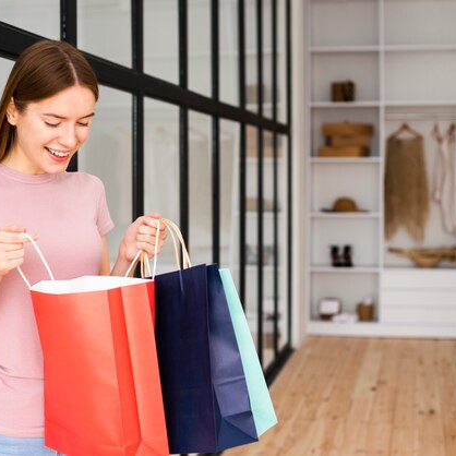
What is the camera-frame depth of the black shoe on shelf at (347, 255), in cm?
631.2
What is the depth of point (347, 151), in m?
6.219
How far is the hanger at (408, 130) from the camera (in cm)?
642.2
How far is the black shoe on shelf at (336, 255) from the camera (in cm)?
634.0
